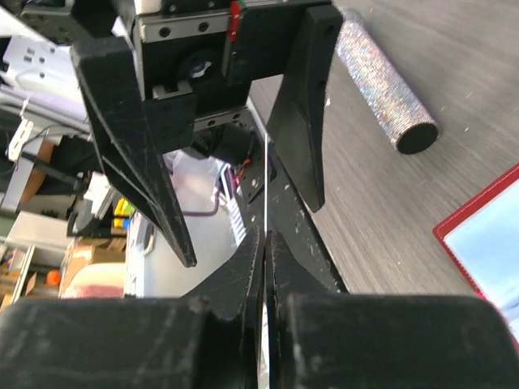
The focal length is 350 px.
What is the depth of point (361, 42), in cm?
37.5
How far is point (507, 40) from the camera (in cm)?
28.4
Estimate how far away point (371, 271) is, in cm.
31.9
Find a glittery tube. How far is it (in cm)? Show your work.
Pixel: (404, 117)
Opposite edges: (362, 93), (395, 70)
Span in the image = √((395 - 362)² + (93 - 70)²) = 40 px
Real span ≈ 3.7 cm
Depth = focal length · real span / span in the image = 350 · 3.7 / 40 = 32.4 cm
